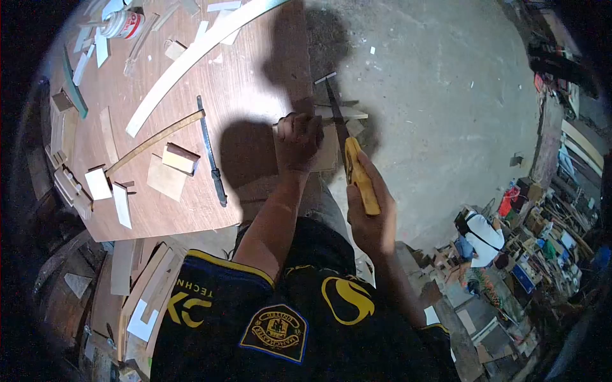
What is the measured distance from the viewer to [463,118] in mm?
1326

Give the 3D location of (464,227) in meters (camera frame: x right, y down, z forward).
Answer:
(1.798, 0.361, 1.872)

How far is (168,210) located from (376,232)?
0.620 meters

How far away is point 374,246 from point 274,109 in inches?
14.22

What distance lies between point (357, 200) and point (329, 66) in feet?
3.475

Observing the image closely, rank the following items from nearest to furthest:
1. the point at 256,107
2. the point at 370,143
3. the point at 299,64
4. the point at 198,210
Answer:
the point at 299,64, the point at 256,107, the point at 198,210, the point at 370,143

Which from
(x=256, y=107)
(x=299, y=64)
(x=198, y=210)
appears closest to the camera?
(x=299, y=64)

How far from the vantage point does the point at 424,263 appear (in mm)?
2383

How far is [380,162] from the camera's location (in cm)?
140.8

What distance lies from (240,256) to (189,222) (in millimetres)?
407

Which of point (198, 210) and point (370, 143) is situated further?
point (370, 143)

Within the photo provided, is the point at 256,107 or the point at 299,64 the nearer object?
the point at 299,64

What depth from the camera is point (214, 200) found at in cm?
51.2

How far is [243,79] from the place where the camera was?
366mm

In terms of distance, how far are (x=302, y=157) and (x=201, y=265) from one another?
299 mm

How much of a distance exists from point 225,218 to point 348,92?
1.006m

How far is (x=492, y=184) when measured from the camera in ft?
6.460

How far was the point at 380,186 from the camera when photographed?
0.267m

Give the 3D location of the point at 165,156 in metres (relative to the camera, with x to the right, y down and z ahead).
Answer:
(-0.396, -0.109, 0.392)

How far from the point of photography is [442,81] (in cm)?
109.9

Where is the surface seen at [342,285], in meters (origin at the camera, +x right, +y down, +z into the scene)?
(0.036, 0.126, 0.262)

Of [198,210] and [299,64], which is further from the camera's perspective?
[198,210]

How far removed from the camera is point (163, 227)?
0.540 metres
